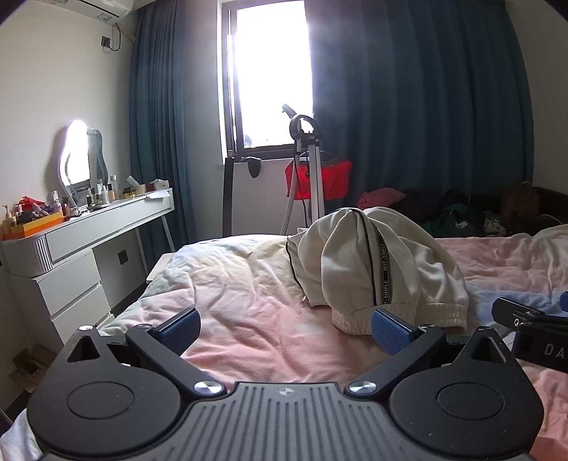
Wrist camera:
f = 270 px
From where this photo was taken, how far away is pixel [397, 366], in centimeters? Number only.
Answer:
6.8
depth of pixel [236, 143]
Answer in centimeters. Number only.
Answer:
206.3
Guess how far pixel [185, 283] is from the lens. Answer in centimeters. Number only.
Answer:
55.0
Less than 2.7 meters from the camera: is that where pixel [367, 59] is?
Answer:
yes
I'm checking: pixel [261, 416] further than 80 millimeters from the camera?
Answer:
no
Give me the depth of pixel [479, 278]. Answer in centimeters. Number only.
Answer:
46.6
